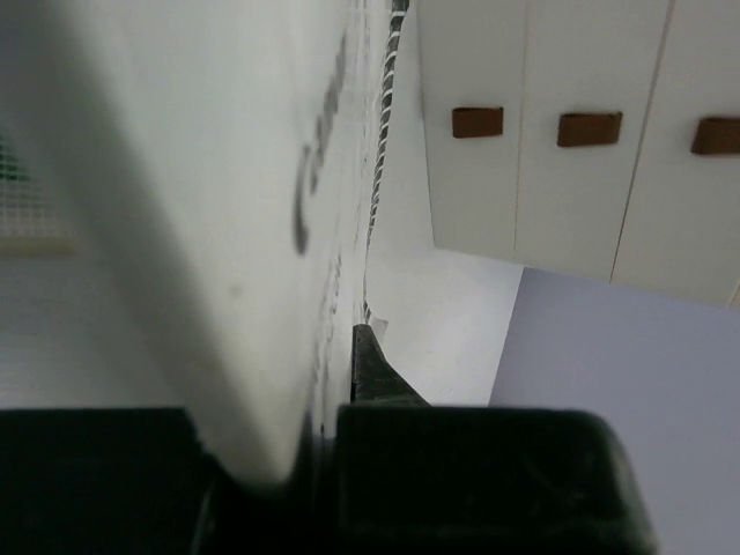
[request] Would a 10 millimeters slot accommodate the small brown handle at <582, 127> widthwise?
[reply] No
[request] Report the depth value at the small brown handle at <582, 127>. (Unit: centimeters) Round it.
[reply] Looks like 29 centimeters.
